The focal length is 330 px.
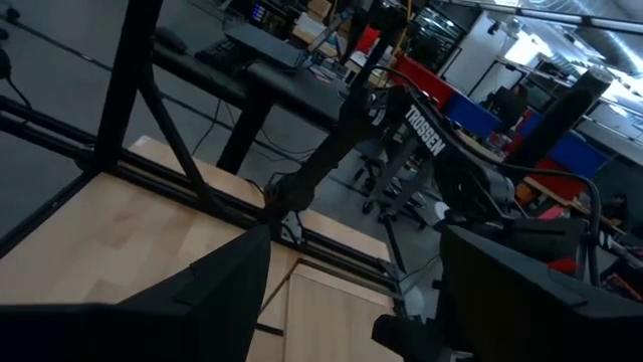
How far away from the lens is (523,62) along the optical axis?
5.063m

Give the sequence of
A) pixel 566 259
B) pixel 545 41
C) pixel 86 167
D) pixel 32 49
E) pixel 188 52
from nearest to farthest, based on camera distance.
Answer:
pixel 566 259 → pixel 86 167 → pixel 188 52 → pixel 32 49 → pixel 545 41

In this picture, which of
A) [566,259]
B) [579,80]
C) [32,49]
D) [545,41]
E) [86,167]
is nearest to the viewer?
[566,259]

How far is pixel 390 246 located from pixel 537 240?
232.7 cm

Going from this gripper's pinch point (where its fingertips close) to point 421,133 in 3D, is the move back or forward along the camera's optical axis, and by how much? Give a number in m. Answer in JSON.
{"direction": "forward", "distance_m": 0.327}

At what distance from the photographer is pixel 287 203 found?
0.726 m

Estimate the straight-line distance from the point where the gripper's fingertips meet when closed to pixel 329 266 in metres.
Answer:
0.714

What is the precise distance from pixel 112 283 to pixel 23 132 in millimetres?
371

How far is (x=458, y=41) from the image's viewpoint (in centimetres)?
517.1

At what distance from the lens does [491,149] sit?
102.24 inches

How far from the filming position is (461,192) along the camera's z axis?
35.8 cm

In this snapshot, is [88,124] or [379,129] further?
[88,124]

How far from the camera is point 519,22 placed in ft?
15.870

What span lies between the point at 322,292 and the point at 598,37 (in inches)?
230.24

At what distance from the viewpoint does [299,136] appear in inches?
129.91

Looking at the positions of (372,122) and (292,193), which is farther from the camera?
(292,193)

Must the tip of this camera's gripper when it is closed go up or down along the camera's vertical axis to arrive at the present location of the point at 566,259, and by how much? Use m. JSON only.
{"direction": "down", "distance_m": 0.045}

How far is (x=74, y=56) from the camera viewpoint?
2.481 meters

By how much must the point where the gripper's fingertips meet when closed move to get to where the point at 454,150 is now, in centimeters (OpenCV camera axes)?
(14.2, -5.6, 27.4)

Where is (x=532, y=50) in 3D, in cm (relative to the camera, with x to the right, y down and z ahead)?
(319.3, -201.4, 496.7)

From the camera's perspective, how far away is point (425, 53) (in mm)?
5287

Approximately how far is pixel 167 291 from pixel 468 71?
6.065 m

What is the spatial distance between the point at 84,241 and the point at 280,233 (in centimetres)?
37.6

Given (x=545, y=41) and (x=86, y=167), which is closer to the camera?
(x=86, y=167)

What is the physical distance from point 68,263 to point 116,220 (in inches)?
4.47

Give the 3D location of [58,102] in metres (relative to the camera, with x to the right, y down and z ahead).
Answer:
(-1.647, -0.497, 2.008)

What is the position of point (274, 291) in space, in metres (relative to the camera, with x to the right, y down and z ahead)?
(-0.100, 0.218, 0.655)
